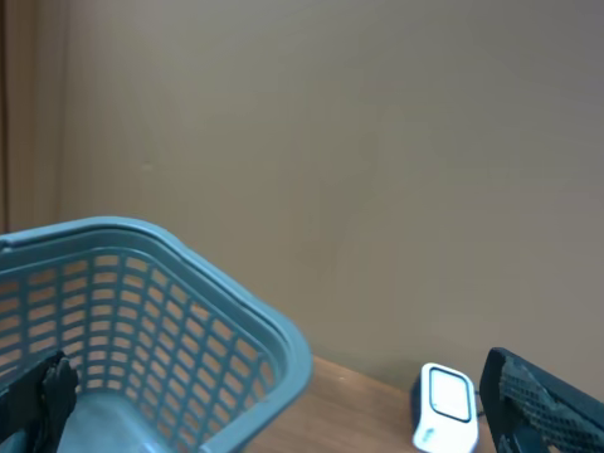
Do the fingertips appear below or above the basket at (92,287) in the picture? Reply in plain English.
The fingertips appear below the basket at (92,287) in the picture.

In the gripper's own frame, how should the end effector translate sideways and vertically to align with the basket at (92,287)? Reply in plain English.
Go 21.8 cm to the left and 20.0 cm down.

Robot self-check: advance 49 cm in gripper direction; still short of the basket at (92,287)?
No.

